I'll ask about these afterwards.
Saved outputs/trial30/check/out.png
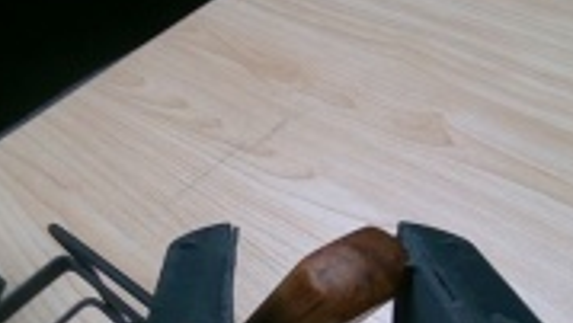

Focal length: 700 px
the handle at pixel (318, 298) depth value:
8.9 centimeters
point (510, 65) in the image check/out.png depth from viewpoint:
42.6 centimeters
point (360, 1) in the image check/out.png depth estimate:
51.2 centimeters
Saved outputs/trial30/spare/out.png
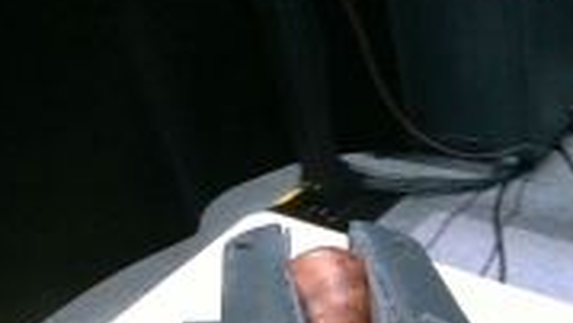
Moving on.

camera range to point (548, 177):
182.8 centimeters
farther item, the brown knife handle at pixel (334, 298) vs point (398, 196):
point (398, 196)
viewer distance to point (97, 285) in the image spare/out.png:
179.5 centimeters
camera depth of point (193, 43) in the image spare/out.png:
163.3 centimeters
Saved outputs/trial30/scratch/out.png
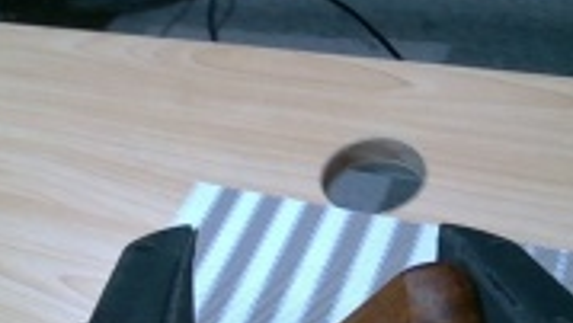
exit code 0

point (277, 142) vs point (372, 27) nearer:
point (277, 142)
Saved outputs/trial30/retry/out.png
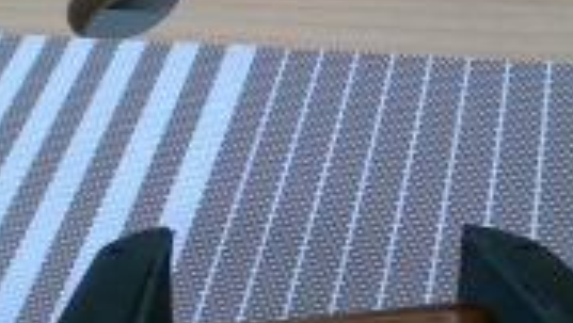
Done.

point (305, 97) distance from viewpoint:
24.4 centimeters
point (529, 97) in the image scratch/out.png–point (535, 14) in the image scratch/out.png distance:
118.1 centimeters
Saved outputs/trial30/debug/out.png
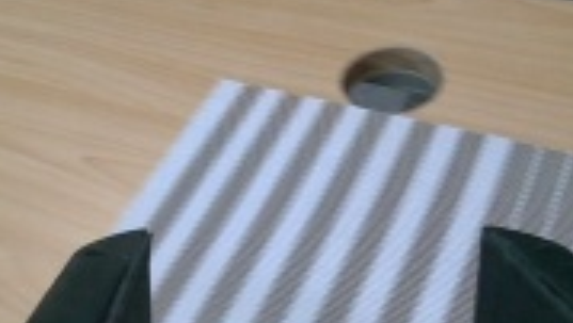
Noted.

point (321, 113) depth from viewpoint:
34.5 centimeters
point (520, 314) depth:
8.5 centimeters
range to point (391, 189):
30.6 centimeters
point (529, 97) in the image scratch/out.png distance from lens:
35.2 centimeters
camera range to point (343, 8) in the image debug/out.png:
39.9 centimeters
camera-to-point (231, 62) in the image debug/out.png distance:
38.2 centimeters
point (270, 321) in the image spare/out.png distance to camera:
7.7 centimeters
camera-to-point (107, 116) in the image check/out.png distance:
46.8 centimeters
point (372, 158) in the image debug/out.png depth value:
32.0 centimeters
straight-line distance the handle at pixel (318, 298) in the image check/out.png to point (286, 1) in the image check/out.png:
46.5 centimeters
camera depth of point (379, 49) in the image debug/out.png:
37.2 centimeters
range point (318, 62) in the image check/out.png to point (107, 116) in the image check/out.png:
14.5 centimeters
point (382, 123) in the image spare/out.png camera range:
188.3 centimeters
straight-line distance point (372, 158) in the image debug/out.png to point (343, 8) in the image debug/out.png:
11.5 centimeters
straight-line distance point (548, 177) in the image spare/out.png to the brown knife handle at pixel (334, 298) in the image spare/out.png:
186.2 centimeters
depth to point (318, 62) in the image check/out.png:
46.7 centimeters
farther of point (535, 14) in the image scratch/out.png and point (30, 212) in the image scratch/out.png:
point (535, 14) in the image scratch/out.png
